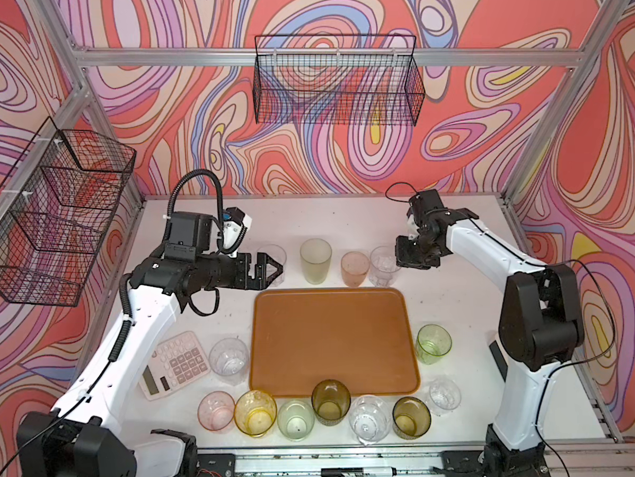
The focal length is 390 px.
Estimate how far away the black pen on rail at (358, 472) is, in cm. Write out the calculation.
Edge pixels: (319, 473), (397, 471)
True span ≈ 14.9 cm
Span in the image = √((397 − 319)² + (473 − 471)²) = 78 px
Depth = focal length × true span ÷ span in the image = 390 × 14.9 ÷ 78 = 74.5 cm
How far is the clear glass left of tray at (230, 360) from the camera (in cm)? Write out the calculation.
Edge pixels: (215, 375), (245, 345)
True span ≈ 9.7 cm
Span in the image = √((245 − 215)² + (375 − 345)²) = 42 px
Depth = focal length × true span ÷ span in the image = 390 × 9.7 ÷ 42 = 90.1 cm
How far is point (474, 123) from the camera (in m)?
1.076
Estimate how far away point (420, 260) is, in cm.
86.4
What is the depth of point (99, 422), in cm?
40.3
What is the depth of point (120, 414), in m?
0.437
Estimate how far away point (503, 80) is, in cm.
97.9
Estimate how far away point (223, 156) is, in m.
1.155
